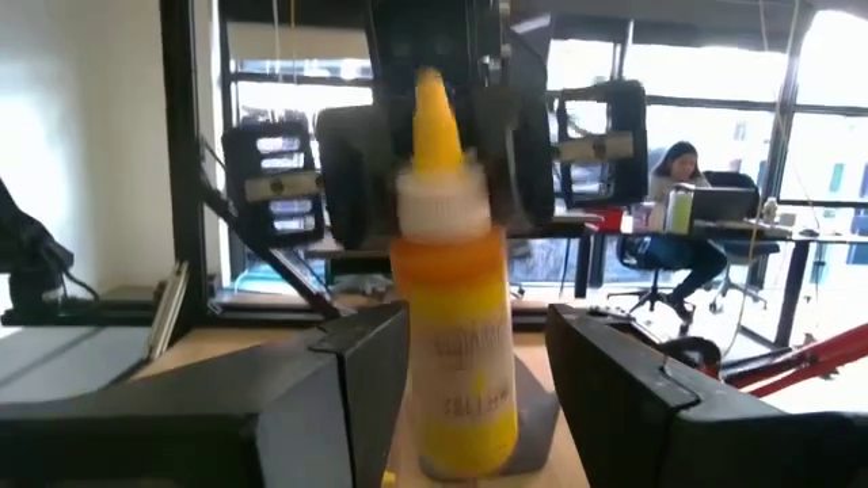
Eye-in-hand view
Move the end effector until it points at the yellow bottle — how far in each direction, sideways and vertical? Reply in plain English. Go 8 mm left and 14 mm up.
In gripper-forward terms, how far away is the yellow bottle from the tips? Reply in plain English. 14 mm along the approach axis.
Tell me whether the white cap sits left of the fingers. yes
